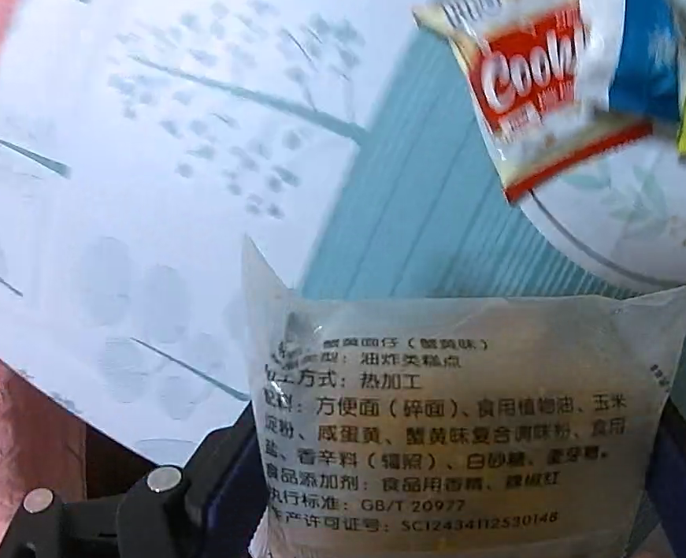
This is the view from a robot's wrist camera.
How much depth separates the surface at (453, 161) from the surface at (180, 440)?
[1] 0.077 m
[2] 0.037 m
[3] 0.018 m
[2] 0.037 m
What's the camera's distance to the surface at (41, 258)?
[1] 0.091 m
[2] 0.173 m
[2] 0.173 m
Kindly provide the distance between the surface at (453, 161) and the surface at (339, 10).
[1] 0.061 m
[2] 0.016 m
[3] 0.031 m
[1] 0.061 m
